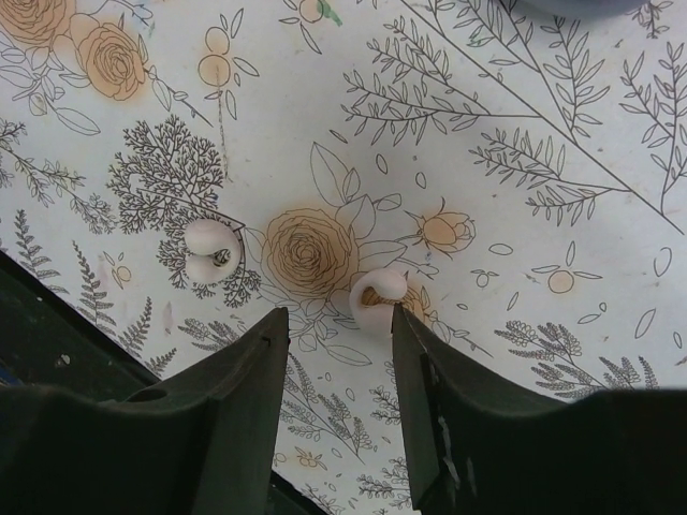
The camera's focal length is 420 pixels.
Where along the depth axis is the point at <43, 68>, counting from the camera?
Approx. 168 mm
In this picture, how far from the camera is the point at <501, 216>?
Approx. 153 mm
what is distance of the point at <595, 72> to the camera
Approx. 132 mm
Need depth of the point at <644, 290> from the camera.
Approx. 152 mm
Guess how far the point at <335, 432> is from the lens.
Approx. 203 mm
